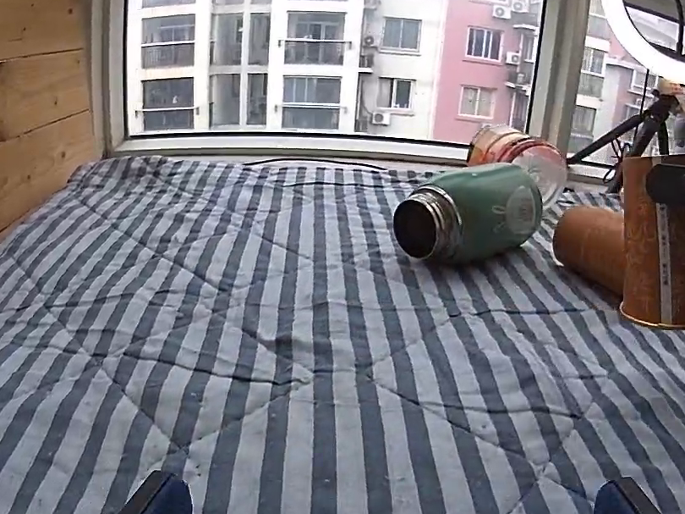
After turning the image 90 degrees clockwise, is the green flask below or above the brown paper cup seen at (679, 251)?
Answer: Above
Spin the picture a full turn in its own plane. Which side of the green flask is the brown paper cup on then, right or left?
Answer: Right
